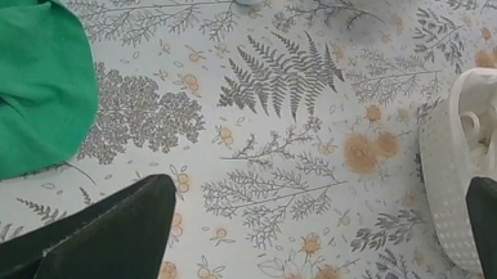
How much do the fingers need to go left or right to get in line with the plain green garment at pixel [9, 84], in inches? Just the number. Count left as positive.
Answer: 9.0
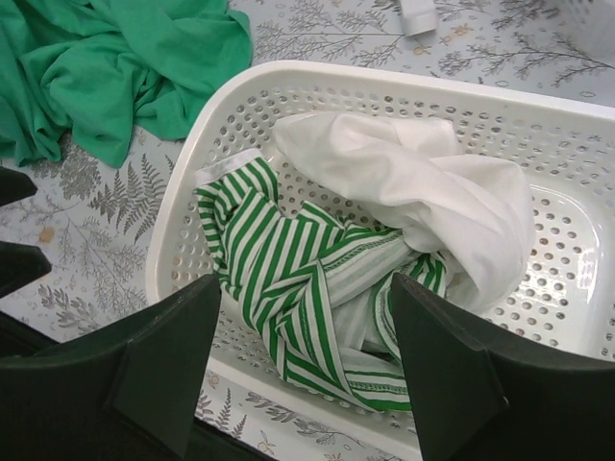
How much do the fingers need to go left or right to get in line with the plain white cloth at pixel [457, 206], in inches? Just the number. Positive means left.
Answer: -3.6
